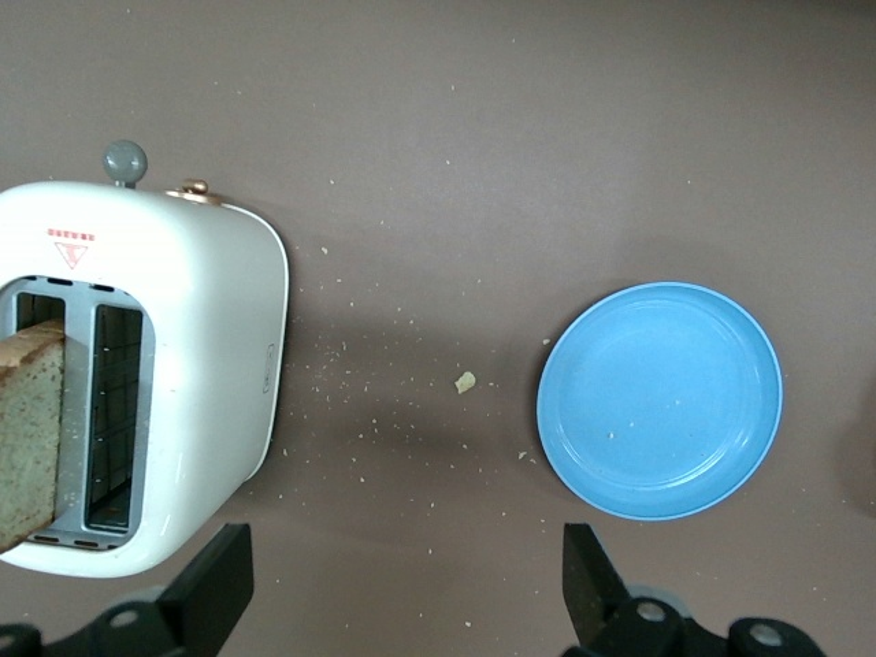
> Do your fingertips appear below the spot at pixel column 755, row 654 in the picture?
No.
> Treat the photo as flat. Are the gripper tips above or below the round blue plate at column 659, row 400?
Below.
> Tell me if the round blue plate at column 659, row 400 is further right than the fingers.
Yes.
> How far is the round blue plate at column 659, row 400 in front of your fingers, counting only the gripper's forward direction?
~11.1 inches.
